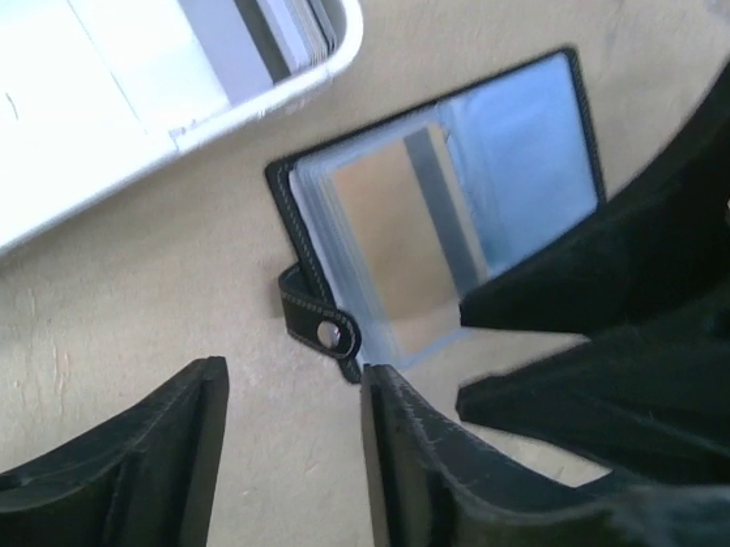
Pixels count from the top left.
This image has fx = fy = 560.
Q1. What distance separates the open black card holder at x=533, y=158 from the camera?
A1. 26.6 cm

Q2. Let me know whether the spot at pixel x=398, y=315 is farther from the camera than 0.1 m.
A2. Yes

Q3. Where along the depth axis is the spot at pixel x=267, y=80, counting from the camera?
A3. 18.4 cm

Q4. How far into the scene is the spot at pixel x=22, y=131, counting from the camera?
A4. 18.4 cm

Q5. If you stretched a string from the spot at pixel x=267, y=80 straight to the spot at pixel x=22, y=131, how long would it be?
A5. 8.6 cm

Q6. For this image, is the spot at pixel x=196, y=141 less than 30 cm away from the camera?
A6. Yes

